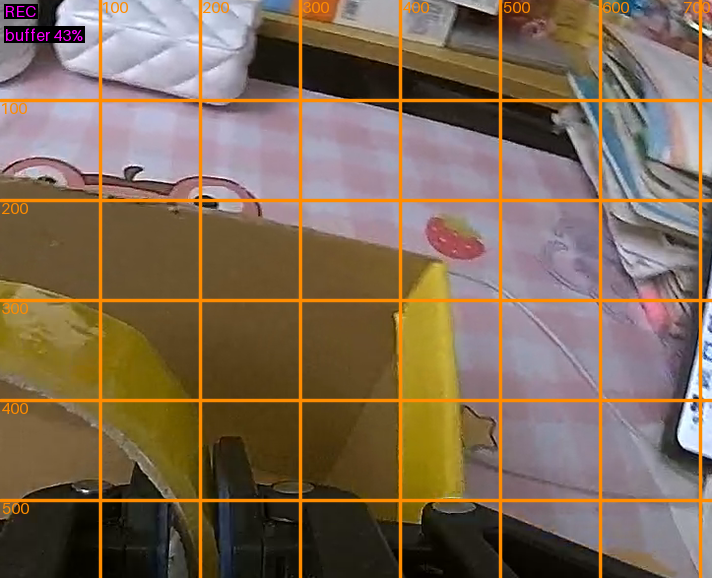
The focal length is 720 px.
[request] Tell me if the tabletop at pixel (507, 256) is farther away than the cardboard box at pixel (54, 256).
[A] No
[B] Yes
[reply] [B] Yes
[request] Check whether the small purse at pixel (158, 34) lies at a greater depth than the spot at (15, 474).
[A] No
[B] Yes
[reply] [B] Yes
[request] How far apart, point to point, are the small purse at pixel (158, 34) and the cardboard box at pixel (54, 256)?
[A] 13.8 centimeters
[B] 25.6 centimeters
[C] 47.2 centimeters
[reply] [B] 25.6 centimeters
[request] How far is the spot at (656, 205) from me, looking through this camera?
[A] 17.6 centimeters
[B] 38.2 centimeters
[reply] [B] 38.2 centimeters
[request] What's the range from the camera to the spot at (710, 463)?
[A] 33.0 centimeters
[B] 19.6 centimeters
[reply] [A] 33.0 centimeters
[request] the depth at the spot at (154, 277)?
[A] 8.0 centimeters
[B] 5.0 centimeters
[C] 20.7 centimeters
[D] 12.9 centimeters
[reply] [C] 20.7 centimeters
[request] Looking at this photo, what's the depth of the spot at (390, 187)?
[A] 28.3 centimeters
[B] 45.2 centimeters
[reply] [B] 45.2 centimeters
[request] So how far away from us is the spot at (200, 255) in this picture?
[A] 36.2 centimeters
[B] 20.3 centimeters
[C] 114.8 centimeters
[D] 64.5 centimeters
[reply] [B] 20.3 centimeters
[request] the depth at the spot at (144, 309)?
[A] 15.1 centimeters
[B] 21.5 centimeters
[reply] [B] 21.5 centimeters
